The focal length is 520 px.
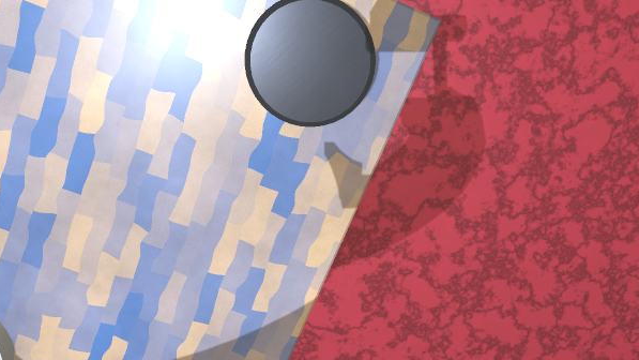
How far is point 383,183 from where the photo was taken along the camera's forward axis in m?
1.26

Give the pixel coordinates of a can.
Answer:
[309, 59]

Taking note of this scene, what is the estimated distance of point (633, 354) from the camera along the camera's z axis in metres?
1.46

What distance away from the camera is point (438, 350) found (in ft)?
4.65

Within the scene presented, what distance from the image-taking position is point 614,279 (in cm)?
138.3

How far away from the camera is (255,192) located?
0.39 metres

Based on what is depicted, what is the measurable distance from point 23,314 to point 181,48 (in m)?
0.25

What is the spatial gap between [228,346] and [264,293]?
0.06m

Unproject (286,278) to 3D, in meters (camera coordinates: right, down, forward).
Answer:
(-0.026, 0.078, 0.416)

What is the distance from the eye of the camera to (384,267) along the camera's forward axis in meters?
1.33

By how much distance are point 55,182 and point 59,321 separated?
117 mm

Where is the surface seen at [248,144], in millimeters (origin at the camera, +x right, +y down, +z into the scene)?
(-52, -26, 381)

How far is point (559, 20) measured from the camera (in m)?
1.17

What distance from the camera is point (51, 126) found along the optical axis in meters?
0.37

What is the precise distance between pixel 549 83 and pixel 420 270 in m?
0.55

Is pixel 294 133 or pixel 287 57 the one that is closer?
pixel 287 57

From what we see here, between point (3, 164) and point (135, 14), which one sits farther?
point (3, 164)

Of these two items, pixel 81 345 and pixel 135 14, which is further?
pixel 81 345
